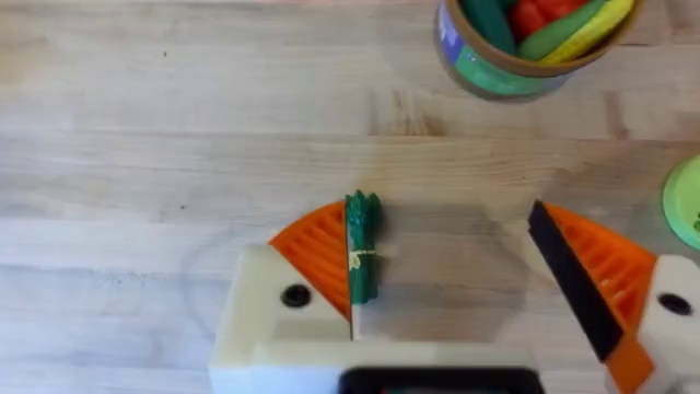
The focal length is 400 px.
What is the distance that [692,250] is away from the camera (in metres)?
0.354

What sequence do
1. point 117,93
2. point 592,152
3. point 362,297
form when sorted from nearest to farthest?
point 362,297 < point 592,152 < point 117,93

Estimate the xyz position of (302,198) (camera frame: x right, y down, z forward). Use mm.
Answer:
(-42, -2, 378)

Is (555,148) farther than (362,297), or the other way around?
(555,148)

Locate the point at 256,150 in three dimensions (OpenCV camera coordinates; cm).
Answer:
(-8.8, -4.9, 38.6)

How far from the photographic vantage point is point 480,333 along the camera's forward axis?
0.358 meters

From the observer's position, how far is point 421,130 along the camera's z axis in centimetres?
37.9

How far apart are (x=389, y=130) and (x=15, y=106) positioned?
380mm

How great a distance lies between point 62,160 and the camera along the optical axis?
396 millimetres

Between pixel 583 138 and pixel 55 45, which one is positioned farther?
pixel 55 45

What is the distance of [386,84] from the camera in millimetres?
386

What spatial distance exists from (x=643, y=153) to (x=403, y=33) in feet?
0.819

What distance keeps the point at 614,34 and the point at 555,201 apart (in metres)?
0.144

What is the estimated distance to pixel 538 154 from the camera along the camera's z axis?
14.57 inches

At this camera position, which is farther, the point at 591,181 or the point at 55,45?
the point at 55,45

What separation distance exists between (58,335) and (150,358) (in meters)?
0.094

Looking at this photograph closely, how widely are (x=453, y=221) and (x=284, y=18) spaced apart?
260mm

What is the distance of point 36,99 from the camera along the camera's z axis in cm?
40.5

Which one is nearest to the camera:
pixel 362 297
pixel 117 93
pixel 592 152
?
pixel 362 297

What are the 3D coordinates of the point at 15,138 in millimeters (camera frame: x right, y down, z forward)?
(-334, -63, 401)

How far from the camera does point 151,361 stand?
373 mm

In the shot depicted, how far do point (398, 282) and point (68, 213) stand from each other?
32.8 cm

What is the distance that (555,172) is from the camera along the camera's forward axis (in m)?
0.367
